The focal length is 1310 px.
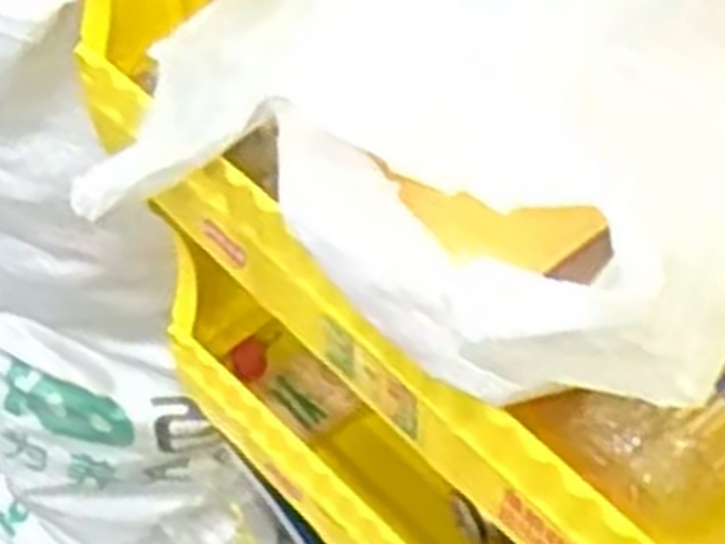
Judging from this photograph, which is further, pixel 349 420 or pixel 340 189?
pixel 349 420

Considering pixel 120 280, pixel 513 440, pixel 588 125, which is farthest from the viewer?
pixel 120 280

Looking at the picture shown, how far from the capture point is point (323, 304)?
601mm

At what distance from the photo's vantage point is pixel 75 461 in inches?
45.05

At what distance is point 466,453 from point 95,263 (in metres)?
0.475

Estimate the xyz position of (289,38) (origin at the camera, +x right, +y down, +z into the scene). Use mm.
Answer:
(-32, -105, 595)

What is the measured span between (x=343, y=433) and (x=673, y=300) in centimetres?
47.5

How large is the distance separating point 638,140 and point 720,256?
5.2 cm

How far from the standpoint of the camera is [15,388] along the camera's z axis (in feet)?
3.632

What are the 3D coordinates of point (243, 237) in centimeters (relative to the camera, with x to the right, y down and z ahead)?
(-5.6, -1.7, 64.0)

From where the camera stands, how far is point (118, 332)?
1.018 meters

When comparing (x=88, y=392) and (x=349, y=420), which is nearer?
(x=349, y=420)

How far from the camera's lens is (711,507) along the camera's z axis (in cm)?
55.8

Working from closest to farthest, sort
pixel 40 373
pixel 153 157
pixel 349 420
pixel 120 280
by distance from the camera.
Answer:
pixel 153 157 → pixel 349 420 → pixel 120 280 → pixel 40 373

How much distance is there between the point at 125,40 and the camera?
68.1 centimetres

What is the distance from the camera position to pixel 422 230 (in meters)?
0.539

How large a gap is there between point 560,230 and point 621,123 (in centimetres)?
6.3

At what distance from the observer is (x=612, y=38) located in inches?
21.42

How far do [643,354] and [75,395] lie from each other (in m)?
0.734

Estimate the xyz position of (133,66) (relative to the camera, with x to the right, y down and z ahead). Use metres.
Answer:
(-0.116, -0.105, 0.689)

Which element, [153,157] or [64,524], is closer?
[153,157]

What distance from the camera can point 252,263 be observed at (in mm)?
649

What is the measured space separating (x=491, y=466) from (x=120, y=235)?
1.587 ft
